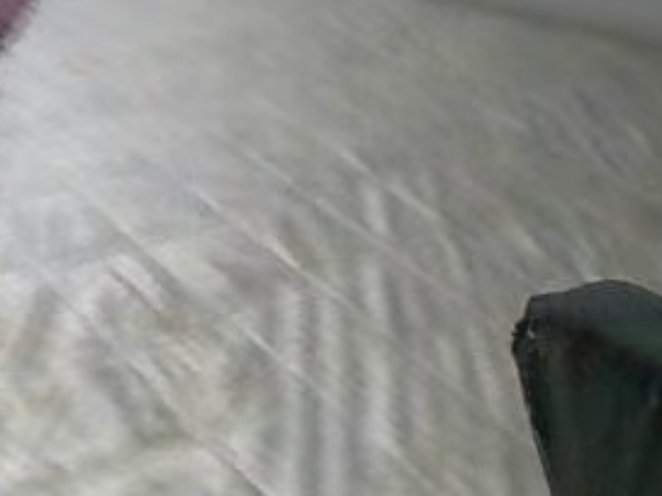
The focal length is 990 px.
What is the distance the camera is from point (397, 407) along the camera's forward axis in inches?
26.91

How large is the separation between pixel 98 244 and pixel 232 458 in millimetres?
224

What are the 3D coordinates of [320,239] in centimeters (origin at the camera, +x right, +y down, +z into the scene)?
(-1.1, -0.7, 83.2)

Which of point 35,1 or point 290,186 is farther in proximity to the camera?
point 35,1

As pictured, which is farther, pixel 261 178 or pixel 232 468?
pixel 261 178

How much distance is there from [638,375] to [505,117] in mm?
1084

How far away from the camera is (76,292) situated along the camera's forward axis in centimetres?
68.3

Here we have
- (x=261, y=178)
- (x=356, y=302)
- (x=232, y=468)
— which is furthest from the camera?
(x=261, y=178)

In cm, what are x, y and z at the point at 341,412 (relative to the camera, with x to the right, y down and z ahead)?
(0.6, 10.9, 66.2)

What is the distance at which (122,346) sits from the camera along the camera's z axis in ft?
2.138

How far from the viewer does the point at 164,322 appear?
68.4 centimetres

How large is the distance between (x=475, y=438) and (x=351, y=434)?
8.8cm

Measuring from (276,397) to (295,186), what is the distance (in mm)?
285

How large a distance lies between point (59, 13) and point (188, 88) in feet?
0.653

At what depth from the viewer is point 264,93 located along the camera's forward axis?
40.79 inches

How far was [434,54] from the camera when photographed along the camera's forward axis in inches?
49.57

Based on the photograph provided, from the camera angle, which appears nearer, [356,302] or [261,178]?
[356,302]

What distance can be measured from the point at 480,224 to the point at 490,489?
1.095ft

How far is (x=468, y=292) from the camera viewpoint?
2.718 feet

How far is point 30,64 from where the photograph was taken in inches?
37.30

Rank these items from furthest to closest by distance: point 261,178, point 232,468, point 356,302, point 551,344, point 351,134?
point 351,134 → point 261,178 → point 356,302 → point 232,468 → point 551,344

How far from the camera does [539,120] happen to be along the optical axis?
117.1 cm

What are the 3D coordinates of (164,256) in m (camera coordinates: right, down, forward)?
(-0.128, 0.007, 0.749)
